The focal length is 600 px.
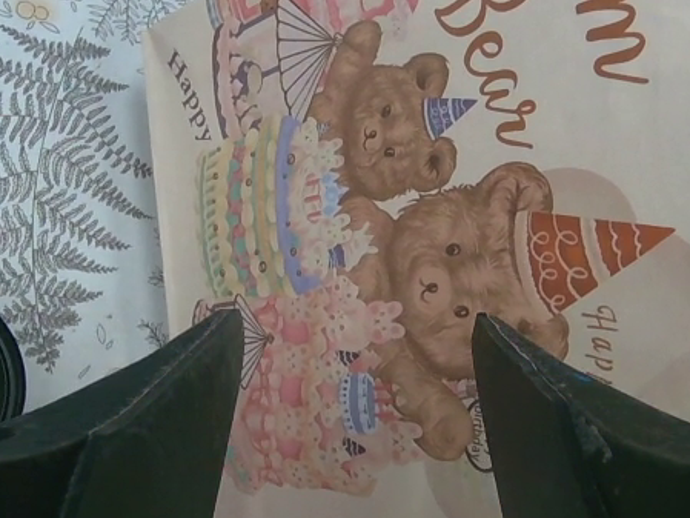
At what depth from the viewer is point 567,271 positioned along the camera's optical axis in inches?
6.38

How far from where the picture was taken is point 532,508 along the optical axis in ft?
0.322

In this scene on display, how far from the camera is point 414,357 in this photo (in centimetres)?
18.9

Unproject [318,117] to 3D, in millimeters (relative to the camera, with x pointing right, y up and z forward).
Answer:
(-9, 50, 214)

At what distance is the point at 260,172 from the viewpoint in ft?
0.756

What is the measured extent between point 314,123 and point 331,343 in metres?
0.078

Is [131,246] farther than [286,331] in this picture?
Yes

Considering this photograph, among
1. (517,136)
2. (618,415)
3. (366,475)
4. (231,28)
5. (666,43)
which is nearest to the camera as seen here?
(618,415)

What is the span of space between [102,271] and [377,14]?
17.3 cm

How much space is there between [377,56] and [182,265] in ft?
0.404

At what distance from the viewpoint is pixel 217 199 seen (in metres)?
0.246

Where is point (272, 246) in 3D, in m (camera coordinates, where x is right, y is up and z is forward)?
(-0.027, 0.005, 0.226)

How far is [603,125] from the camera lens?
158 mm

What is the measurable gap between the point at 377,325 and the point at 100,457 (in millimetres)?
132

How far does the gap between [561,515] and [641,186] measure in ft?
0.324

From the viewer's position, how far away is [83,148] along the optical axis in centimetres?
28.7

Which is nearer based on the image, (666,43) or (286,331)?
(666,43)

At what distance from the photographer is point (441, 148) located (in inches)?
7.31

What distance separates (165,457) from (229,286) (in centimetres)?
15.0

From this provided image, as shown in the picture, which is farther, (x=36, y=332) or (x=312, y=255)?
(x=36, y=332)

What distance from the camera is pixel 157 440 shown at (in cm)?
9.0

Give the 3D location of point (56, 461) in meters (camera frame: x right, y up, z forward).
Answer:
(-0.029, -0.021, 0.062)

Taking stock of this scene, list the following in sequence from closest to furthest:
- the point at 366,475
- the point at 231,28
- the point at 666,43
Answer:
the point at 666,43 → the point at 366,475 → the point at 231,28
